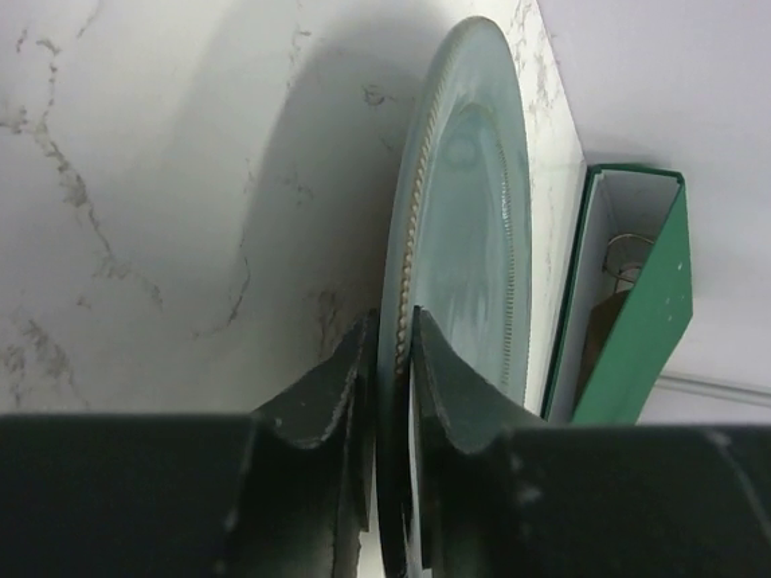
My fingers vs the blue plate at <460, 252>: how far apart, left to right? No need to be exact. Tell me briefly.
Around 3 cm to the right.

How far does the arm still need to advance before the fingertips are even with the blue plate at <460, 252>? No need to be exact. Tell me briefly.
Something like 6 cm.

